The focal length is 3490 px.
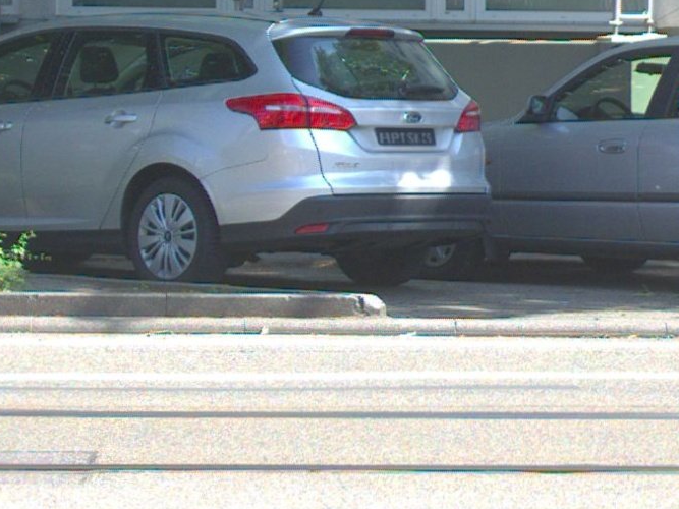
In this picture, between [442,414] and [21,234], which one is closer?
[442,414]

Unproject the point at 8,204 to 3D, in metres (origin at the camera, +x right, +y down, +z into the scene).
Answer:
(-1.81, -0.27, 19.12)

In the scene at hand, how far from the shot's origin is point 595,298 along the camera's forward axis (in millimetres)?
18452

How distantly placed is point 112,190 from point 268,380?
4491 mm

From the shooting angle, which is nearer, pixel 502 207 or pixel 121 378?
pixel 121 378

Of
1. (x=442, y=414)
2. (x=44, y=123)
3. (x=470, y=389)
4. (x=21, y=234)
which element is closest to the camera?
(x=442, y=414)

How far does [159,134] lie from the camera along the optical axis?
59.9ft

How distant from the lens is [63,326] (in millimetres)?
16544

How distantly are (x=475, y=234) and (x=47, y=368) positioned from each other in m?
4.11

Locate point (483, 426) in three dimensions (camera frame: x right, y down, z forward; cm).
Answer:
(52, 61, 1256)

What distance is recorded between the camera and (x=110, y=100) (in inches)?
739

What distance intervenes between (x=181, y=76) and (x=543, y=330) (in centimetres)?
281

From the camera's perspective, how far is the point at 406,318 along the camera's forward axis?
55.0 feet

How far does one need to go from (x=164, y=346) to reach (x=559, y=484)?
5014 millimetres

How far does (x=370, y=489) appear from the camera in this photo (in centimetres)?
1087

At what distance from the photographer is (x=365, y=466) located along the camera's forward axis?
11449 millimetres

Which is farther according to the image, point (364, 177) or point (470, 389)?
point (364, 177)

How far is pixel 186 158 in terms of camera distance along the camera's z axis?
18218mm

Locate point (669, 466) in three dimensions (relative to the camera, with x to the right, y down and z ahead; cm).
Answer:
(109, 69, 1151)

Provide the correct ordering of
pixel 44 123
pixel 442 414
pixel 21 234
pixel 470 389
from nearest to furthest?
1. pixel 442 414
2. pixel 470 389
3. pixel 21 234
4. pixel 44 123

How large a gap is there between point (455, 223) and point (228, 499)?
7.42 meters

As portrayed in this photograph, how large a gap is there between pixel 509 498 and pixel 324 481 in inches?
29.0

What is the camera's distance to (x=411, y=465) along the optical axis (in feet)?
37.8
